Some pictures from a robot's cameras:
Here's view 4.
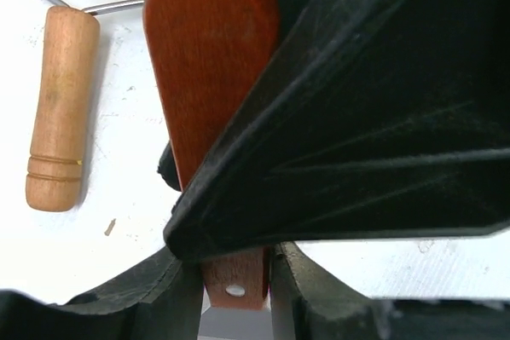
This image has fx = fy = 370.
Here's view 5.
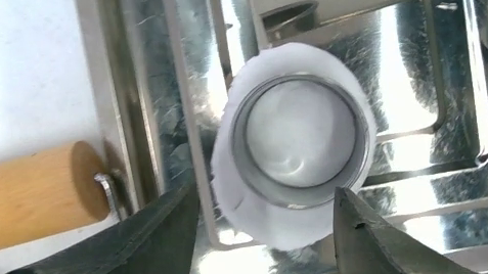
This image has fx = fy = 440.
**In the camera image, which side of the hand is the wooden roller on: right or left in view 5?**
left

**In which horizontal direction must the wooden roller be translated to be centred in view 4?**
right

